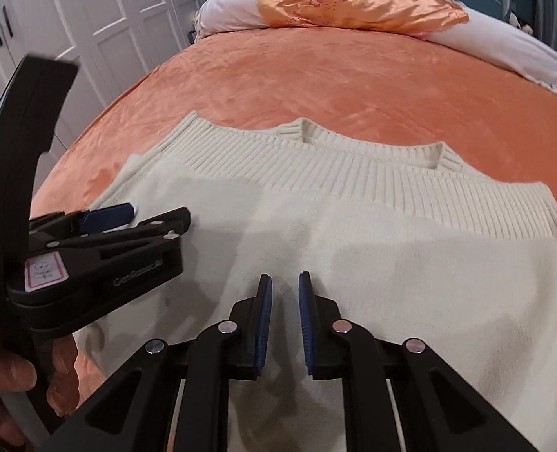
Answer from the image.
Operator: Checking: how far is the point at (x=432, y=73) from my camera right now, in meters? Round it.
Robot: 0.32 m
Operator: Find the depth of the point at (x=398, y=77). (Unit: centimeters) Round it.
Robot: 31 cm
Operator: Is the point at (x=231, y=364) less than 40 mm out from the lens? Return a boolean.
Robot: false
